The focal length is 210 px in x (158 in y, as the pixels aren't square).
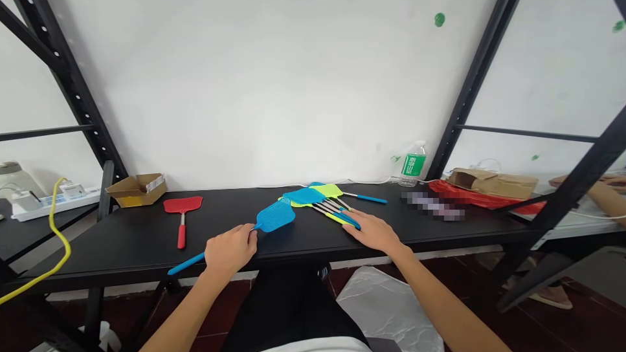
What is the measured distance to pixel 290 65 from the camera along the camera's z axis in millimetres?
634

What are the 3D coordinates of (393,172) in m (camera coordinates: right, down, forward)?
(0.324, -0.020, 0.860)

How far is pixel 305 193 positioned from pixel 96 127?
0.639m

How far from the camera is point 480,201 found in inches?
26.37

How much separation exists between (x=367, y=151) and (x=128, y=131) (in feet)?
2.623

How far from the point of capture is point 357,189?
86.4 centimetres

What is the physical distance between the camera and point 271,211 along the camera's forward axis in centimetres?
47.5

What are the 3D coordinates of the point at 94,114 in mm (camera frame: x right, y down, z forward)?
(-605, -227, 537)

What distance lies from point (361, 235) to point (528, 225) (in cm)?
48.6

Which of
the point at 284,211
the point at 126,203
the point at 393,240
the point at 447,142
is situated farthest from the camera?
the point at 447,142

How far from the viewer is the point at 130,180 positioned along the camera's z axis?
637 mm

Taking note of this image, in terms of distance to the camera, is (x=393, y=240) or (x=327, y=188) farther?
(x=327, y=188)

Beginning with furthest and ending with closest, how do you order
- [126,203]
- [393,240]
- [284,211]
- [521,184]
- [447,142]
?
[447,142], [521,184], [126,203], [284,211], [393,240]

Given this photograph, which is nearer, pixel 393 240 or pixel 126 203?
pixel 393 240

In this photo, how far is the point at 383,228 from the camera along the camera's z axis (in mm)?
471

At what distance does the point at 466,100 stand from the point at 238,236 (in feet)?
2.955

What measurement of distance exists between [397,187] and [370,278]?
0.720m

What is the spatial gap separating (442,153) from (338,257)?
68.6cm

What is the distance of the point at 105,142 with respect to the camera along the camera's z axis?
581 millimetres

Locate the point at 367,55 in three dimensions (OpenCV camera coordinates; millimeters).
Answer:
(167, -491, 652)

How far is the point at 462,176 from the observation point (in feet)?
2.629

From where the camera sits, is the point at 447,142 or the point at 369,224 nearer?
the point at 369,224

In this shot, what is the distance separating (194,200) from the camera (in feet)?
2.012
